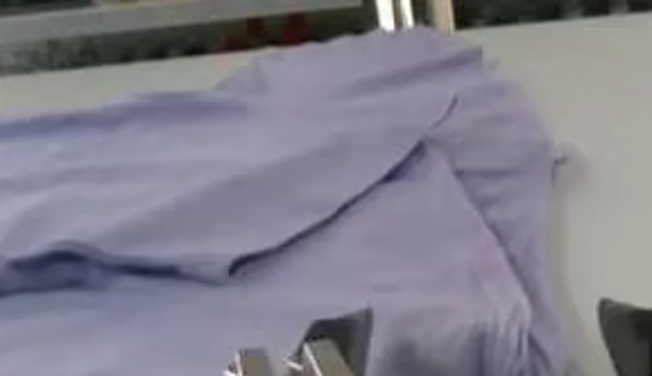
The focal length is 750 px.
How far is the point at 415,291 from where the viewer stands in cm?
28.9

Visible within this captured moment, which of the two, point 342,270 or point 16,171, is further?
point 16,171

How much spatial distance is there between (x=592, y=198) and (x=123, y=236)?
0.211m

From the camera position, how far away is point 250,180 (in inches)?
15.22

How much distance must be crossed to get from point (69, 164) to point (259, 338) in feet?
0.730

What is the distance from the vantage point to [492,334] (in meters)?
0.251

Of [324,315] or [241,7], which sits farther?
[241,7]

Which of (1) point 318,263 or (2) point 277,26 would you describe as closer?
(1) point 318,263

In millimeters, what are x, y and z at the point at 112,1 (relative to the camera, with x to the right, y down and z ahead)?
(-307, -276, 1179)

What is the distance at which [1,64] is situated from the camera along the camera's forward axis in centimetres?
148.5

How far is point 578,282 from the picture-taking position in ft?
0.895

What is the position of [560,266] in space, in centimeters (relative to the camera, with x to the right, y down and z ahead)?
(9.2, 3.1, 28.5)

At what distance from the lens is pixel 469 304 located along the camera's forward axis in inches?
10.68

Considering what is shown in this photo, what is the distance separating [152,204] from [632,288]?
229 mm

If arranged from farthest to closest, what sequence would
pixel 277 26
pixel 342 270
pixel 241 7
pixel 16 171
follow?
pixel 277 26 > pixel 241 7 > pixel 16 171 > pixel 342 270

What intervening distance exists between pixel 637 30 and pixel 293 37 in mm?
852

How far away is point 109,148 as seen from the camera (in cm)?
47.4

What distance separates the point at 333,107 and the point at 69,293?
18.7 cm

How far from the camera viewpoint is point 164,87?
1.828 feet

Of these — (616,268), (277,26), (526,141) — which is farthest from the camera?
(277,26)

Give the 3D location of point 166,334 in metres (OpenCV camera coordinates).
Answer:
(-0.058, 0.055, 0.303)

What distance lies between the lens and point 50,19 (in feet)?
3.939

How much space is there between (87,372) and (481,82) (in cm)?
26.9
